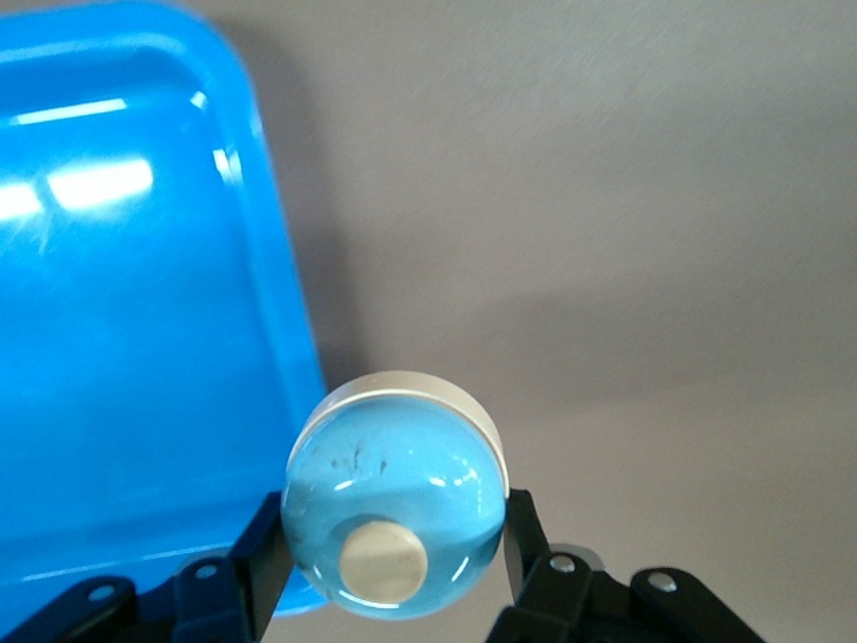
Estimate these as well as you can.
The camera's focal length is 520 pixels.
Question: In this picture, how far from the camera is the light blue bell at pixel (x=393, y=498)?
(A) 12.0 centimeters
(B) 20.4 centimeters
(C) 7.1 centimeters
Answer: A

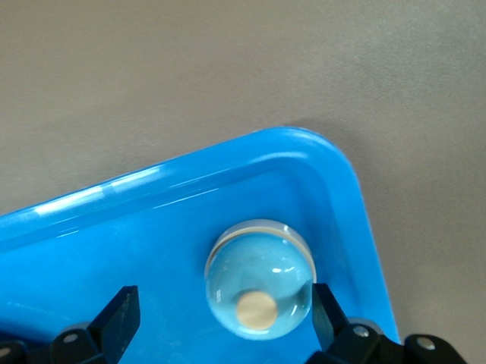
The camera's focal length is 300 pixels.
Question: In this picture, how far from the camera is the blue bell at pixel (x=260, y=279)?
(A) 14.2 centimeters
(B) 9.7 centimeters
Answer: A

